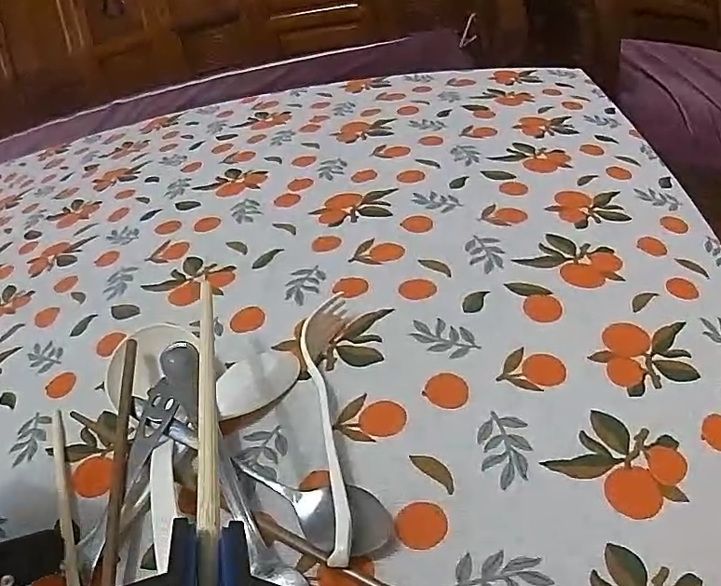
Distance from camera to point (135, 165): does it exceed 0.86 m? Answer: No
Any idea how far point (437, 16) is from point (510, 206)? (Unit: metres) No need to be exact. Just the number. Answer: 0.93
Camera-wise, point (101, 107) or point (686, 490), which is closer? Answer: point (686, 490)
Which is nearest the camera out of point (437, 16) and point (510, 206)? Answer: point (510, 206)
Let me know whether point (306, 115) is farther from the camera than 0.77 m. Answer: No
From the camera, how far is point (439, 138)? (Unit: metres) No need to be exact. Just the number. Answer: 0.48
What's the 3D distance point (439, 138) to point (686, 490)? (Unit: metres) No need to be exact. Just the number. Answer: 0.35
